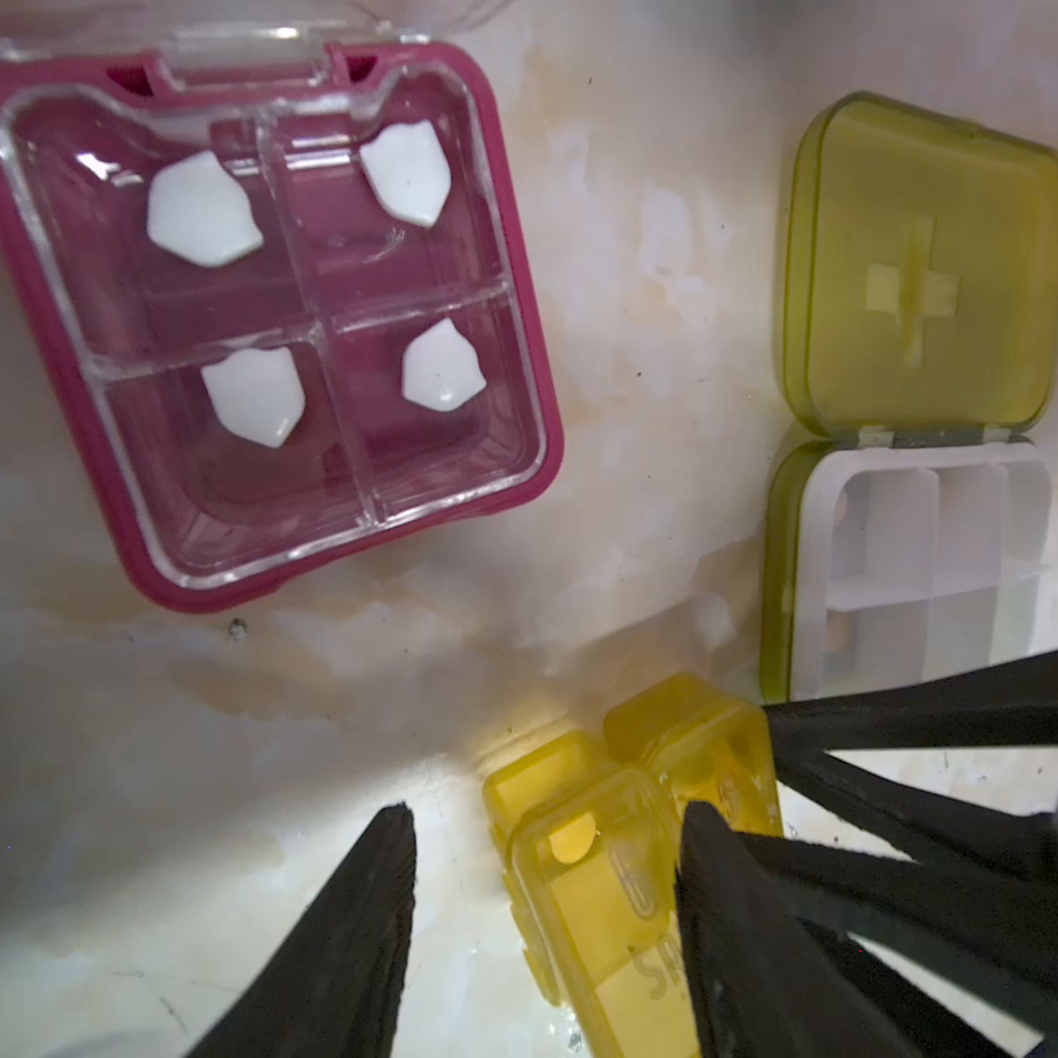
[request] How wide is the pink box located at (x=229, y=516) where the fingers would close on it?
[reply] 6.7 cm
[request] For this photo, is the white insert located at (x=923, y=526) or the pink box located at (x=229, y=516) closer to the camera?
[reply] the pink box
